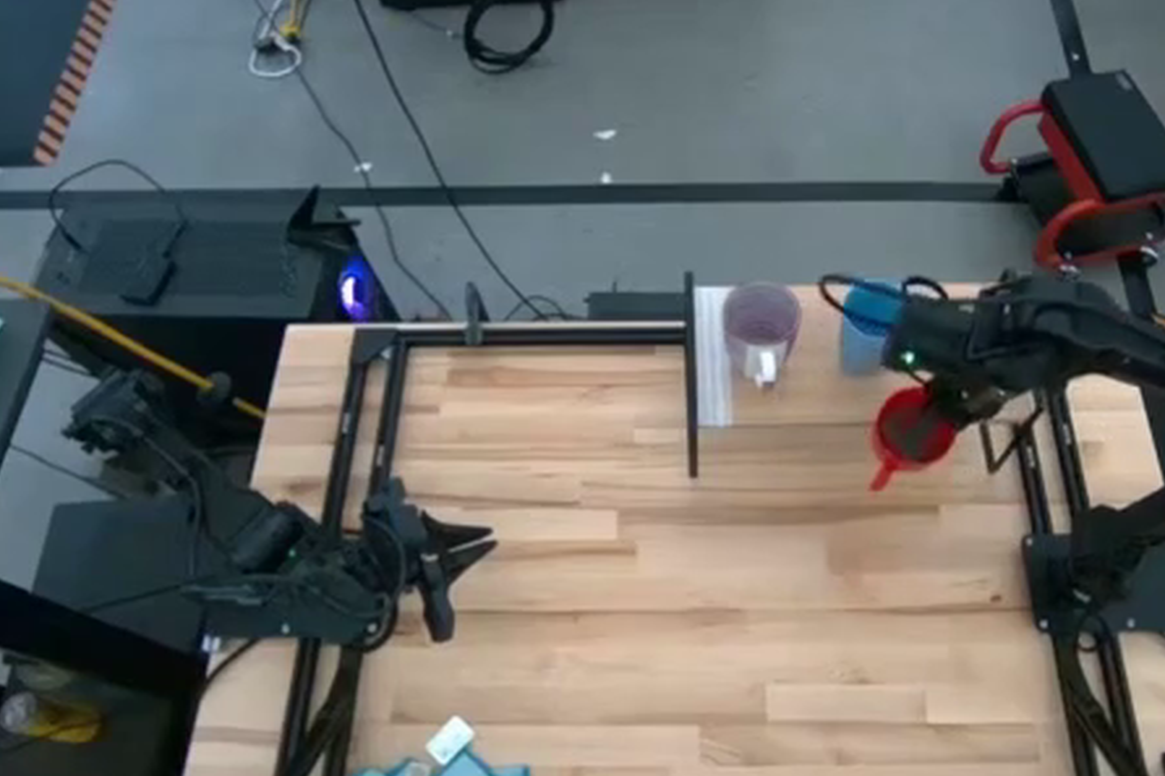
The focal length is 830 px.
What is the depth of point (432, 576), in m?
0.851
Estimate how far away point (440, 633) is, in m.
0.831
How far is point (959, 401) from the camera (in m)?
0.781
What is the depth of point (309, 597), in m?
0.737
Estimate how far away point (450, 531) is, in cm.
89.6
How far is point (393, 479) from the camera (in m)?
0.892
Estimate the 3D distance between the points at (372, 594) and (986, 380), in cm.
62.2
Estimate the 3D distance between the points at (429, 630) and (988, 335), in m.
0.591
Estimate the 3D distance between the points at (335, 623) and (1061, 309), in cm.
66.5
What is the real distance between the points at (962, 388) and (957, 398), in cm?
2.6
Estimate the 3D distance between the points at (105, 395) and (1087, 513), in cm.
105.7
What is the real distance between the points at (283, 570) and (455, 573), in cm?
17.5
